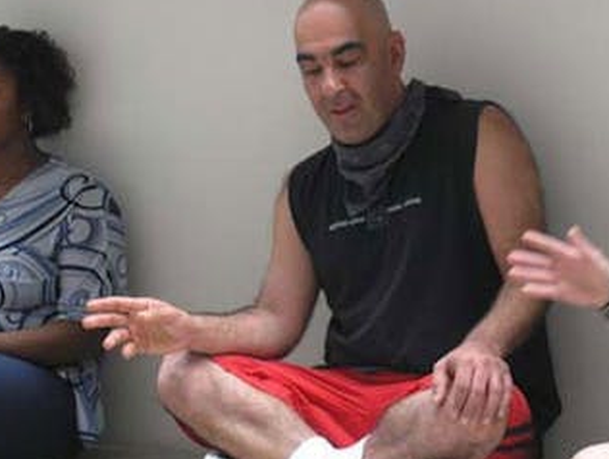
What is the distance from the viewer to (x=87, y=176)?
550 cm

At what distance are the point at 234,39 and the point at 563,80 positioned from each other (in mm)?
883

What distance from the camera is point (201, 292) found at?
18.1 ft

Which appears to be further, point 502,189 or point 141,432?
point 141,432

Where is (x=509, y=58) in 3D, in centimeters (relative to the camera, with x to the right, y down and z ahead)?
(47, -39, 505)

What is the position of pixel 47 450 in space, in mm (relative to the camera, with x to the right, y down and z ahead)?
(-604, 519, 5241)

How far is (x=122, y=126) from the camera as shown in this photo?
221 inches

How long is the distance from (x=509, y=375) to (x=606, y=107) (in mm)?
773

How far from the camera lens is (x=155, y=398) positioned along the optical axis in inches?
221

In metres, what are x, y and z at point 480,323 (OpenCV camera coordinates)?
(0.37, 0.20, 4.64)

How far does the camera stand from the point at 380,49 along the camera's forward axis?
4.84 metres

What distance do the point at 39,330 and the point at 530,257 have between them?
159 centimetres

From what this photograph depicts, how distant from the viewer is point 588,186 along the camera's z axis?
4961 mm

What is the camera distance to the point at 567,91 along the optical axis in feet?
16.3

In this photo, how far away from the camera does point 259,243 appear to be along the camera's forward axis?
545 centimetres

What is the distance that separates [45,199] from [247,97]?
552 millimetres

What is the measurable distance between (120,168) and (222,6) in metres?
0.50

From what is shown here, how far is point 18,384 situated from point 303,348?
2.31ft

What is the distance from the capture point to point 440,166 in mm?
4823

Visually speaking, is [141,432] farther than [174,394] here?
Yes
